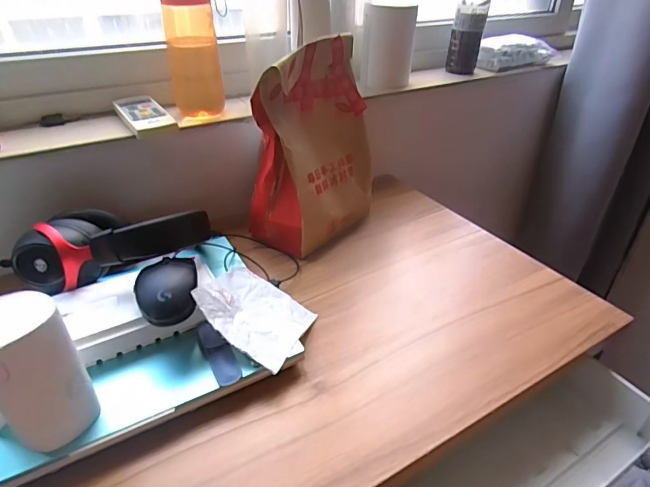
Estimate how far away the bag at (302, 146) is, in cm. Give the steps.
Edge pixels: (310, 42), (308, 255)
True span: about 30.8 cm
Span in the image = sqrt((310 - 308)^2 + (255 - 42)^2) = 213 px
Focal length: about 430 px
Distance from the camera = focal length * true span / span in the image = 430 * 30.8 / 213 = 62.2 cm
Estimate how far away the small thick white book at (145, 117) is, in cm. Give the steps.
Edge pixels: (112, 101), (177, 126)
True span: about 9.7 cm
Span in the image = sqrt((177 - 112)^2 + (126 - 101)^2) = 70 px
Distance from the camera = focal length * true span / span in the image = 430 * 9.7 / 70 = 59.6 cm
